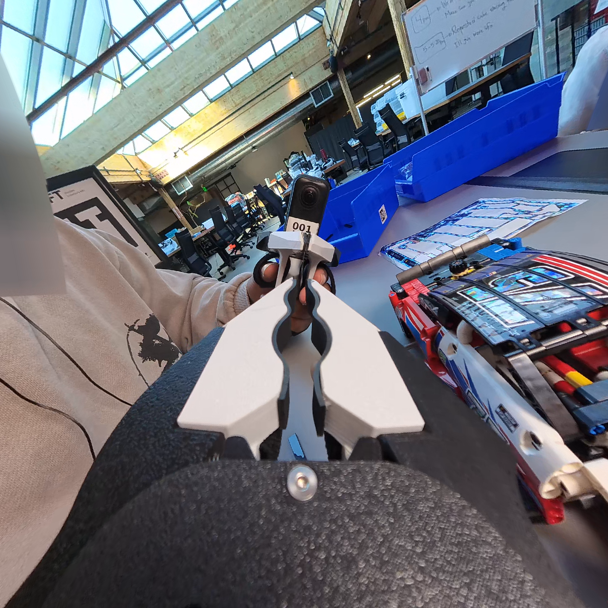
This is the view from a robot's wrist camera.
Question: How far does the spot at (55, 528) lie from the point of view of this shot (feet)? Number only.
Answer: 0.6

Question: Which is nearer to us in this shot, the spot at (108, 94) or the spot at (347, 329)?
Answer: spot at (347, 329)

Question: Camera-to-spot at (52, 73) range (feet)? Number only.
Answer: 14.0

